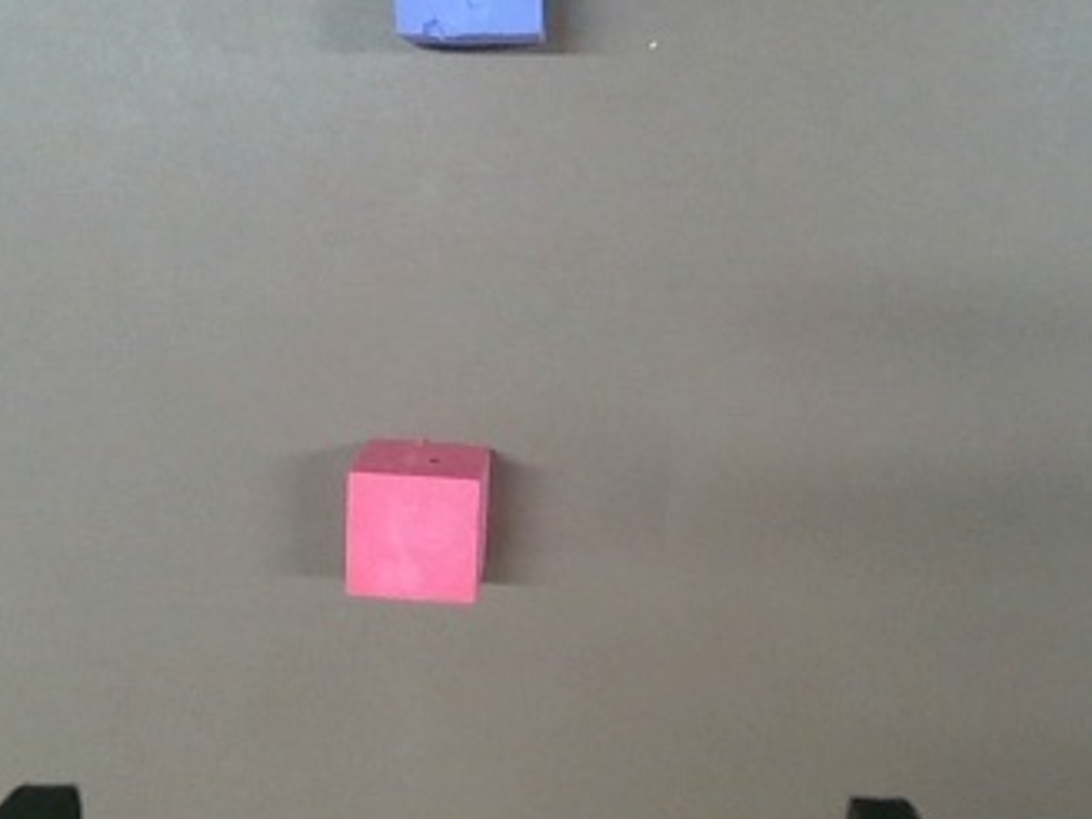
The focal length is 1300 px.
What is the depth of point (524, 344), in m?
0.62
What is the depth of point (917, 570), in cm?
63.9
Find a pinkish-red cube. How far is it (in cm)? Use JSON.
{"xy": [414, 527], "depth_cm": 58.1}
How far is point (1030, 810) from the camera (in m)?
0.66
